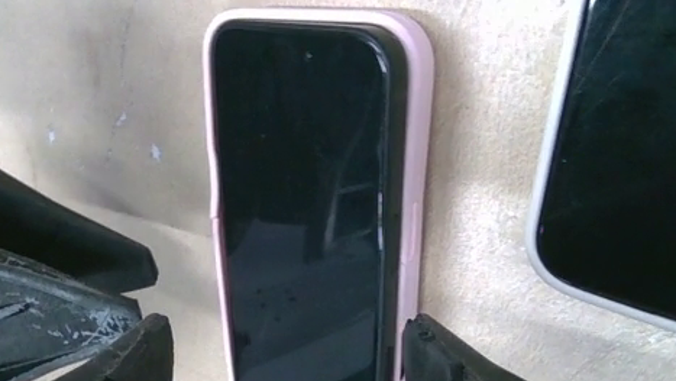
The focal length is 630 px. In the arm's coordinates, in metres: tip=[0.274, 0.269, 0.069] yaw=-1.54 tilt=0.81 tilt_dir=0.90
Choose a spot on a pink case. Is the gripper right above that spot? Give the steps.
Pink case: at (393, 21)
Where the gripper would land: (380, 271)
Error right in the image: about -0.002 m
Error up in the image: about 0.067 m
Image right, in the arm's axes = (cos(yaw), sin(yaw)) = (cos(-1.54), sin(-1.54)) = (0.031, -1.000)
Image up, in the arm's axes = (-sin(yaw), cos(yaw)) = (1.000, 0.031)
Move = error right * image right + error up * image up = -0.002 * (0.031, -1.000) + 0.067 * (1.000, 0.031) = (0.067, 0.004) m
Target = tip + move = (0.274, 0.269) + (0.067, 0.004) = (0.341, 0.273) m
Length of the move = sqrt(0.067^2 + 0.004^2) = 0.067 m
Lined up (within 0.02 m)? 0.067 >= 0.02, so no
